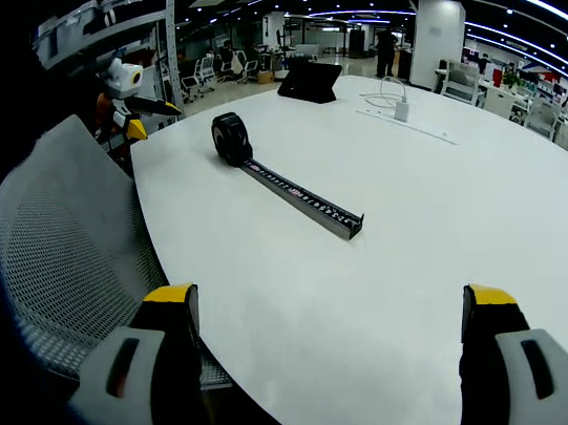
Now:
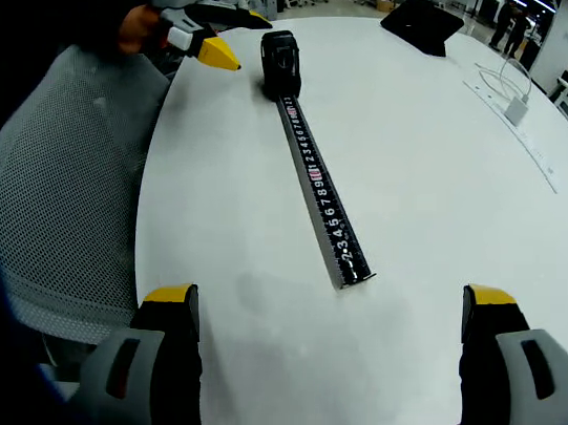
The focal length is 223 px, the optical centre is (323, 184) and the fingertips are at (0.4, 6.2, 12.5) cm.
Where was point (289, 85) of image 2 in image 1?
[243, 152]
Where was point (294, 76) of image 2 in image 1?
[245, 144]
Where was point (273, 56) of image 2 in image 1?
[229, 131]
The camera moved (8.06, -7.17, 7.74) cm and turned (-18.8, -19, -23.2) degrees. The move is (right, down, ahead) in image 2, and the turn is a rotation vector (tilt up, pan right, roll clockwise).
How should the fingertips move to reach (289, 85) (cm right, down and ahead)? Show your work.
Match in image 1: (243, 152)
Lens distortion: small
With the camera's turn undone = (243, 152) rotated by (18.8, 19, 23.2) degrees = (350, 59)
Shift in x = 350 - 289 = 61 px
Pixels from centre = 350 - 323 = 27 px
Depth = (focal length × move right - pixels from centre × move ahead) / shift = (223 × 8.06 - 27 × 7.74) / 61 = (1797.38 - 208.98) / 61 = 1588.4 / 61 = 26.0 cm
Right of the camera ≈ -4.4 cm
Down from the camera ≈ -12.5 cm
Offset = (right, down, depth) - fingertips = (-4.4, -12.5, 26.0) - (0.4, 6.2, 12.5) = (-4.8, -18.7, 13.5) cm
Between the fingers? no
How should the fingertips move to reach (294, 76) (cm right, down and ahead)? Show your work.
Match in image 1: (245, 144)
Lens distortion: small
With the camera's turn undone = (245, 144) rotated by (18.8, 19, 23.2) degrees = (355, 50)
Shift in x = 355 - 294 = 61 px
Pixels from centre = 355 - 323 = 32 px
Depth = (focal length × move right - pixels from centre × move ahead) / shift = (223 × 8.06 - 32 × 7.74) / 61 = (1797.38 - 247.68) / 61 = 1549.7 / 61 = 25.4 cm
Right of the camera ≈ -3.6 cm
Down from the camera ≈ -13.5 cm
Offset = (right, down, depth) - fingertips = (-3.6, -13.5, 25.4) - (0.4, 6.2, 12.5) = (-4.0, -19.7, 12.9) cm
Between the fingers? no
